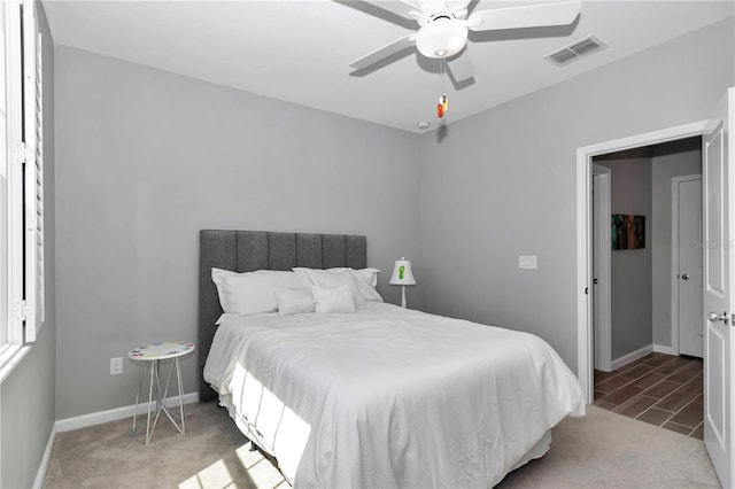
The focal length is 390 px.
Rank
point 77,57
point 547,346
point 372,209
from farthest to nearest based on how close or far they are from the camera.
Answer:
point 372,209 → point 77,57 → point 547,346

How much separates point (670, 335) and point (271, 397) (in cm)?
488

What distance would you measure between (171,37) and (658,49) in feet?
11.1

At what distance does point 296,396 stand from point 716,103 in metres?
3.09

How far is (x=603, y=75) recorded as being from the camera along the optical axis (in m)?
3.09

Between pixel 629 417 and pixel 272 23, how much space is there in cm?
378

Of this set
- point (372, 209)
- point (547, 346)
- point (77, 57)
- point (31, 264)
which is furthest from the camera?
point (372, 209)

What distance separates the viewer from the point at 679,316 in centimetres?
460

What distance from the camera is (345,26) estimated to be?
2549 mm

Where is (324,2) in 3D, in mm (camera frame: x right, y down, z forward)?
(-251, -1410, 2299)

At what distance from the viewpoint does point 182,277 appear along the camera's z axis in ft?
10.5

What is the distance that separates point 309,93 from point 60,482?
3.27m

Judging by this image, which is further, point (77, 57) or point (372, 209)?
point (372, 209)

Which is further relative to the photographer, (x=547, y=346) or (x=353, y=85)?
(x=353, y=85)

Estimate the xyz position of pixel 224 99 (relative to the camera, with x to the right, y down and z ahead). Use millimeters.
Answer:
(-1247, -1267, 3438)

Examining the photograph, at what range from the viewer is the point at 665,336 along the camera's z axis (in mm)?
4715

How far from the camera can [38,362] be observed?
2.09m

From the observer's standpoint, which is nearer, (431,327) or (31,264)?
(31,264)

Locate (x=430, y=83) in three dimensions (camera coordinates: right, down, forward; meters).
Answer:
(0.54, -1.39, 3.39)

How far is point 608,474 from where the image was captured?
2.21 metres

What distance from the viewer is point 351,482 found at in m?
1.45

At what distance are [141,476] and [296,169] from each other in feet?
8.80

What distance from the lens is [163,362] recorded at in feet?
10.3
